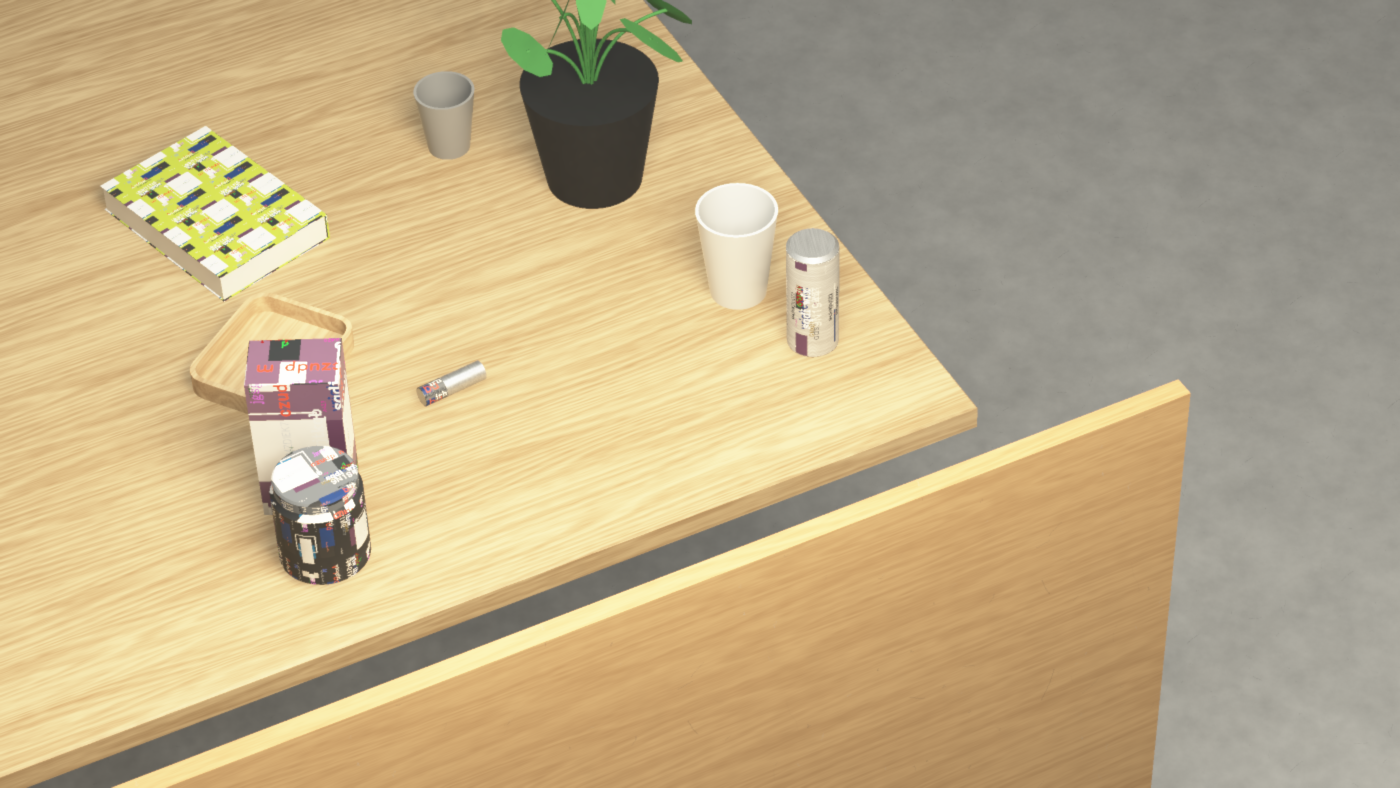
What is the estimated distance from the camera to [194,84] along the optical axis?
3.888 metres

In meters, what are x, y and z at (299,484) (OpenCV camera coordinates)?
(-0.375, 0.085, 3.275)

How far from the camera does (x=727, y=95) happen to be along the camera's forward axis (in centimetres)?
495.1

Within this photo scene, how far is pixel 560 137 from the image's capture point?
11.927ft

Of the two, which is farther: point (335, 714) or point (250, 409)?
point (250, 409)

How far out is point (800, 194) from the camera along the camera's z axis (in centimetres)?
372.7

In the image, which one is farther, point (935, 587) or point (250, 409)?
point (250, 409)

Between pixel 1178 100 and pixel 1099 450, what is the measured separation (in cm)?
194.7

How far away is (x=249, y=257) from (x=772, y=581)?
901mm

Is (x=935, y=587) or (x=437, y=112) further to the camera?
(x=437, y=112)

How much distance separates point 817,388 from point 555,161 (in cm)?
39.6

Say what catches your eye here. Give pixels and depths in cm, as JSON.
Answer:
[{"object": "box", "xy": [296, 401], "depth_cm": 329.5}, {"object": "cup", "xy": [737, 242], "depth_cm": 351.9}]

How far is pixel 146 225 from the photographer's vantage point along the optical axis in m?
3.679

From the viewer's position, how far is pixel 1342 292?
4.622 metres

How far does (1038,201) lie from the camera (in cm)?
477.0

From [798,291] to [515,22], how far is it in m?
0.647

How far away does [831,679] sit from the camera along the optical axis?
10.117ft

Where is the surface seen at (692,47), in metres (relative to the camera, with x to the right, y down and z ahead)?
(-0.011, -0.498, 5.032)
